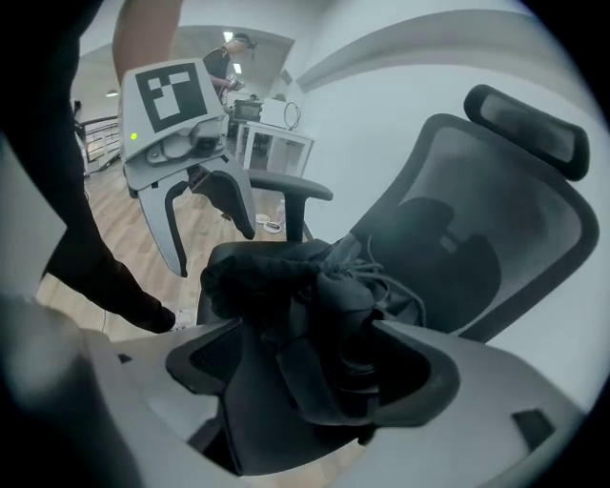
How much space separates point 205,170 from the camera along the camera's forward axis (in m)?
0.128

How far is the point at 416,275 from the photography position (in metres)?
0.290

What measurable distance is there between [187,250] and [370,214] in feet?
3.883

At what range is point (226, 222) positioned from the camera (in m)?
1.170

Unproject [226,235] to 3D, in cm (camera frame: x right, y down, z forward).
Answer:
(-64.4, -7.8, 108.1)

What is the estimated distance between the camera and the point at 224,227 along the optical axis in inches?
44.59

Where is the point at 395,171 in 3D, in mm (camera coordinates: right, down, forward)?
(349, -291, 473)

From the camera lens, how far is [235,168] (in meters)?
0.155

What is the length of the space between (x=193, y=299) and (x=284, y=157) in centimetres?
146.2

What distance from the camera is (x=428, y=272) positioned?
0.267 meters

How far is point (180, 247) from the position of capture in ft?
0.364

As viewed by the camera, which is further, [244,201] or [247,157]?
[247,157]

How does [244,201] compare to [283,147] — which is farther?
[283,147]

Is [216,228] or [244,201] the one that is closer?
[244,201]

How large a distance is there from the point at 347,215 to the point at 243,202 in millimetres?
668

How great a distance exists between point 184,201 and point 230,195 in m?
1.580

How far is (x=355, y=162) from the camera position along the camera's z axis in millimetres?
667

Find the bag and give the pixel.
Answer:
[310, 294]
